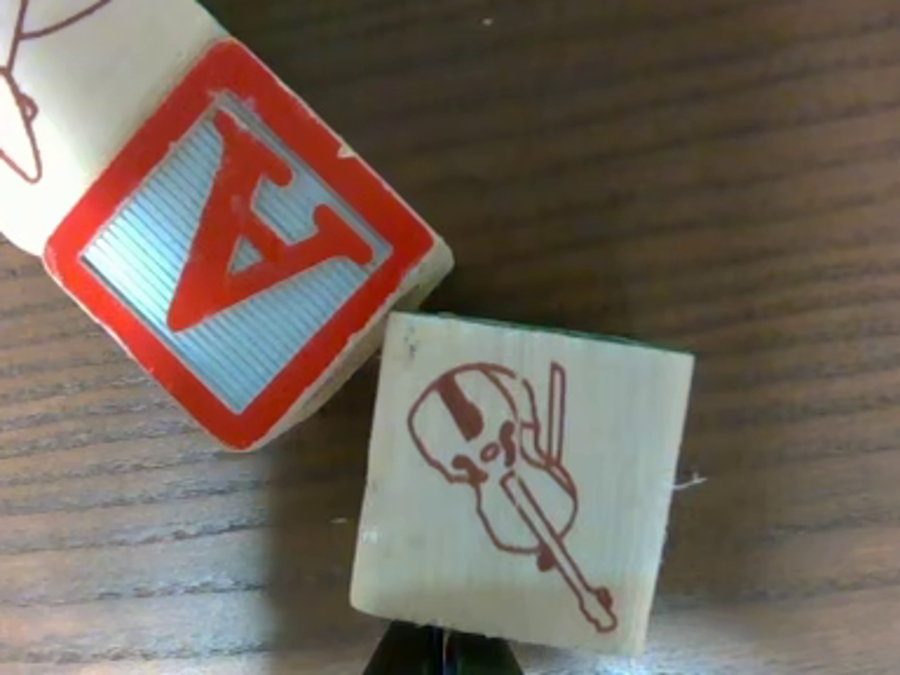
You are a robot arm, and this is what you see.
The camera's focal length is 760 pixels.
The violin block located at 526,416 has a width of 2.9 cm.
